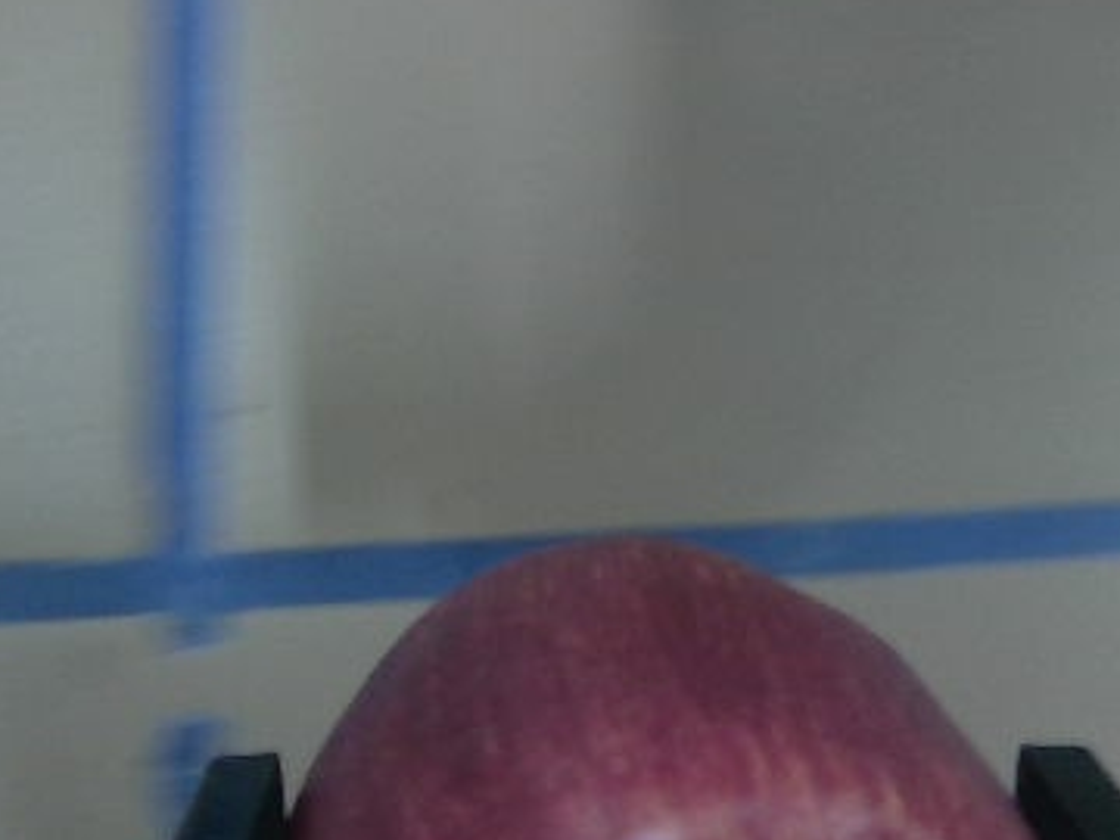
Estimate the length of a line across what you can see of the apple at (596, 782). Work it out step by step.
Actual span ~ 6.5 cm
Edges: (306, 782), (997, 782)
Apparent span = 997 - 306 = 691 px
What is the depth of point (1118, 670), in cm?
24.9
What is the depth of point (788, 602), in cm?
14.5
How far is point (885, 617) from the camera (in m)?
0.242
